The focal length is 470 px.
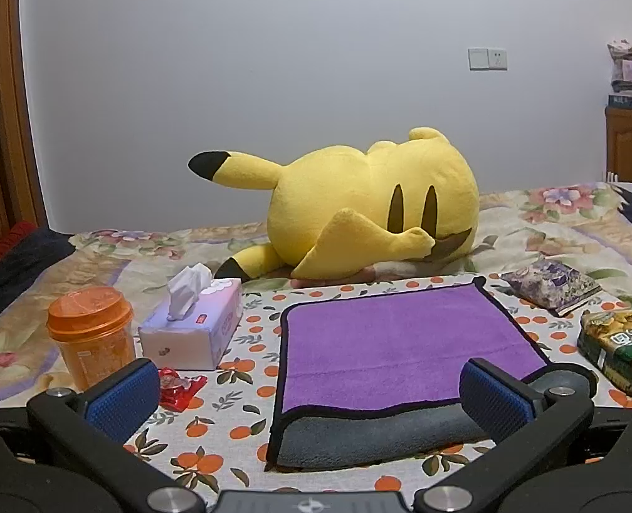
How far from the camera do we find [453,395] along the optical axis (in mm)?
431

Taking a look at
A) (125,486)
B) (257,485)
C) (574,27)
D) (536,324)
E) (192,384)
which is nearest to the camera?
(125,486)

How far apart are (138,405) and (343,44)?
1.83m

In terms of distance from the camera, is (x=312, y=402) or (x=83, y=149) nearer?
(x=312, y=402)

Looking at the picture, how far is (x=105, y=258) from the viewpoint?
0.94m

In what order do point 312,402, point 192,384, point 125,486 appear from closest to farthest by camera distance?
1. point 125,486
2. point 312,402
3. point 192,384

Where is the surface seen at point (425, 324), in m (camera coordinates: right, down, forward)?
(0.140, 0.087, 0.584)

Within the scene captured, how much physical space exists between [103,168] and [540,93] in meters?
1.93

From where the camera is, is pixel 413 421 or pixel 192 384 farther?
pixel 192 384

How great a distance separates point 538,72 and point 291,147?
3.670 feet

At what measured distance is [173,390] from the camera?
1.520 ft

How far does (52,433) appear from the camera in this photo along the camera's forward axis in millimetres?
75

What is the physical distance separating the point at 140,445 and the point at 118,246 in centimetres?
71.0

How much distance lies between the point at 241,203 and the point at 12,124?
107.2 centimetres

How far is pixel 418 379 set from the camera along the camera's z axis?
0.47 m

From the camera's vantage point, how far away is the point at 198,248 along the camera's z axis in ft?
3.42

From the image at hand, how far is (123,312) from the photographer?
0.39 metres

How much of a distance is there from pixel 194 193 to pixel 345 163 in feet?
4.00

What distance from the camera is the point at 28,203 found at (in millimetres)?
1732

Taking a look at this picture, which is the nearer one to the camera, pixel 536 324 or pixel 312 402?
pixel 312 402

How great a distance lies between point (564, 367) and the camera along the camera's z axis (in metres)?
0.40

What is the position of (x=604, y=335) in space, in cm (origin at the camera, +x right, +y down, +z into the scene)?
(31.1, 8.5, 43.0)

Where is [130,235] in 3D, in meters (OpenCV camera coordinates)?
(-0.459, -0.051, 1.091)
